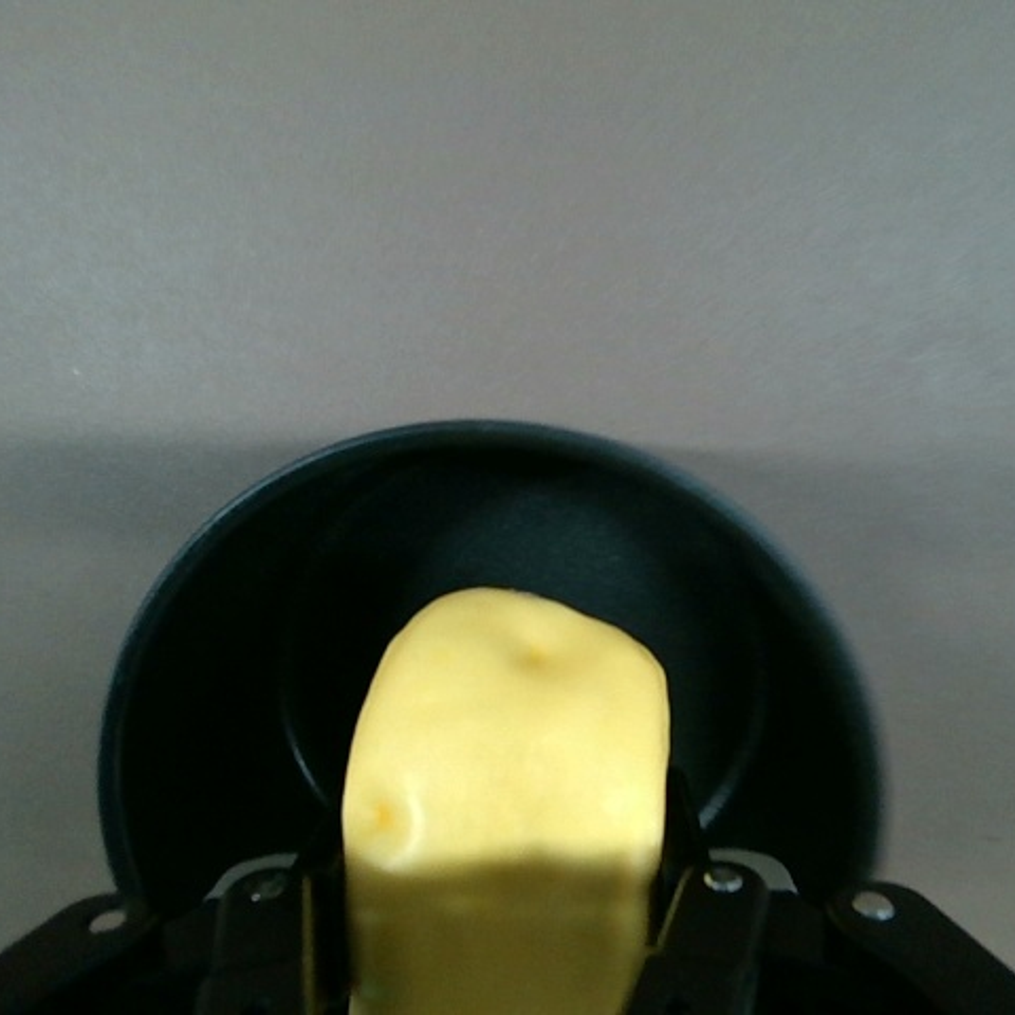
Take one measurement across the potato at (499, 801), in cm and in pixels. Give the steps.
Actual size ≈ 4.9 cm
Edge pixels: (343, 801), (665, 801)
Apparent size = 665 - 343 = 322 px
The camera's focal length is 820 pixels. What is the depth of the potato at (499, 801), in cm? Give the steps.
Depth = focal length * actual size / apparent size = 820 * 4.9 / 322 = 12.5 cm
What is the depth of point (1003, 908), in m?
0.266
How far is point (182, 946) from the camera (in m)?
0.109
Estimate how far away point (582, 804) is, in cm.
12.0
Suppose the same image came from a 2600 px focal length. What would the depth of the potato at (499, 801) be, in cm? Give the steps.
Depth = focal length * actual size / apparent size = 2600 * 4.9 / 322 = 39.6 cm
